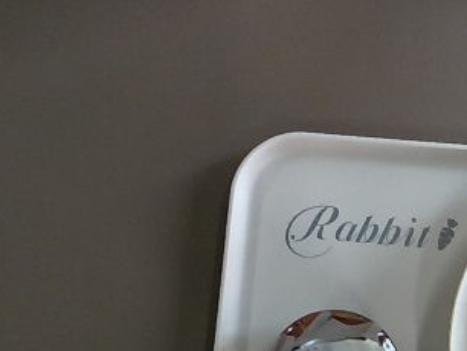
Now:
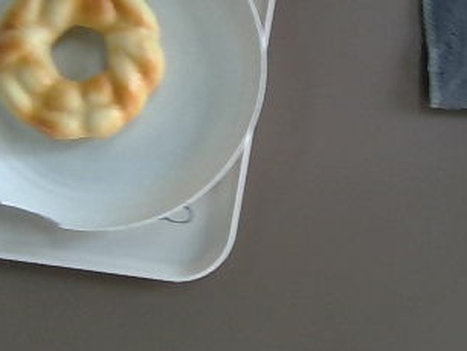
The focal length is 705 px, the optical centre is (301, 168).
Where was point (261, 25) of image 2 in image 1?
out of view
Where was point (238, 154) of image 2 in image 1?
out of view
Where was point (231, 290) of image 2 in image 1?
out of view
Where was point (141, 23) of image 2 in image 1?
out of view
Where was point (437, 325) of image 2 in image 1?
out of view
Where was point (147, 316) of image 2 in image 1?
out of view
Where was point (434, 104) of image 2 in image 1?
out of view
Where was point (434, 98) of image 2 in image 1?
out of view
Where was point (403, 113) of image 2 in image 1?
out of view
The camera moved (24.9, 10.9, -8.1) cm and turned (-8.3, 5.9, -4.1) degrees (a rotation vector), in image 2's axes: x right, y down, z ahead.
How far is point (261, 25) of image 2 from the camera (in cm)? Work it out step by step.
Match in image 1: out of view, so can't triangulate
Depth ~ 45.2 cm
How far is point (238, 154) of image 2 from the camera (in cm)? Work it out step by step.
Match in image 1: out of view, so can't triangulate
Depth ~ 45.5 cm
